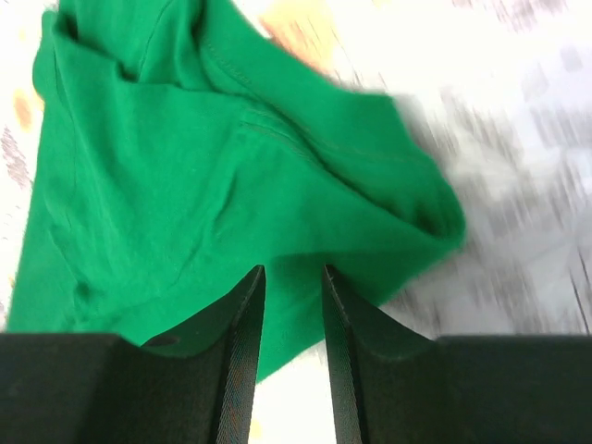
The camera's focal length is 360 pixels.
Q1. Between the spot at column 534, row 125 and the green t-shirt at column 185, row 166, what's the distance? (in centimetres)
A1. 14.2 cm

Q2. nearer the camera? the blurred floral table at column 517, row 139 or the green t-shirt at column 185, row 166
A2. the blurred floral table

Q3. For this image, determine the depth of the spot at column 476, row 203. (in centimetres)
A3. 11.2 cm

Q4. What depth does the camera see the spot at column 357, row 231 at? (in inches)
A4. 5.2 in

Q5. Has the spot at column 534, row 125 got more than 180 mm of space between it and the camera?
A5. no

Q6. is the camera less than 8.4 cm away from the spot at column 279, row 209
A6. no

